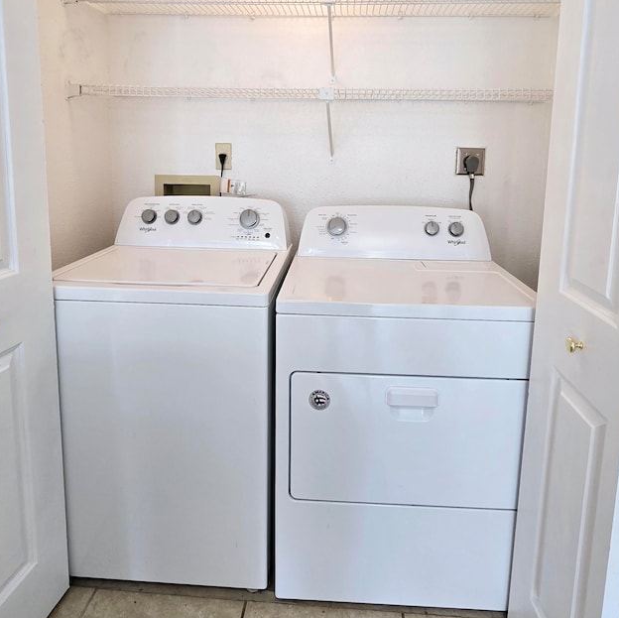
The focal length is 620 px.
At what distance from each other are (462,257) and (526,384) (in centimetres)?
66

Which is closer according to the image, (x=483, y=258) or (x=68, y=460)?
(x=68, y=460)

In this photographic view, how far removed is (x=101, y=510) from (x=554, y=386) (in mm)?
1157

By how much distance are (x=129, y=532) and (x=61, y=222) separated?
980 millimetres

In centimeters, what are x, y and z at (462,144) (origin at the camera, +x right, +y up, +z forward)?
(56, 60, 223)

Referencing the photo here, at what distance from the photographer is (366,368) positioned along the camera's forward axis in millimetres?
1470

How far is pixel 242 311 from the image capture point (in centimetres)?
145

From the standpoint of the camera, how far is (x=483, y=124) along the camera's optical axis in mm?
2210

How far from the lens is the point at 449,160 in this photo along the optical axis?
225cm

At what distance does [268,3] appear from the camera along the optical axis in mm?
1981

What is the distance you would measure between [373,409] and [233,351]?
366 millimetres

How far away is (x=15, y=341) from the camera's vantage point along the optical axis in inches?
51.9

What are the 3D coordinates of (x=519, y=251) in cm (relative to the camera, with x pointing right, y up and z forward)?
(79, 22, 231)

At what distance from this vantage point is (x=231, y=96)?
2129 mm

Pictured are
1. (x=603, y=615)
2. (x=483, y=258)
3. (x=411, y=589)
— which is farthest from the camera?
(x=483, y=258)

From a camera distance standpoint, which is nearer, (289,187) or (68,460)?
(68,460)

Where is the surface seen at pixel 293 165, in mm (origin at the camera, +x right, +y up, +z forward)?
(-61, 535, 2291)

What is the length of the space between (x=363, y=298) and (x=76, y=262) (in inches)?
34.1

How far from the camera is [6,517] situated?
132cm

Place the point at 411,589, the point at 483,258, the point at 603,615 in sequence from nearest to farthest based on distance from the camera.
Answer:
the point at 603,615 < the point at 411,589 < the point at 483,258

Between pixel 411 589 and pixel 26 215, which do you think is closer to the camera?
pixel 26 215

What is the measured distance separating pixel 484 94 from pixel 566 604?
5.01 feet

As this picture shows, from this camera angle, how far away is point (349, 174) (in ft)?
7.50
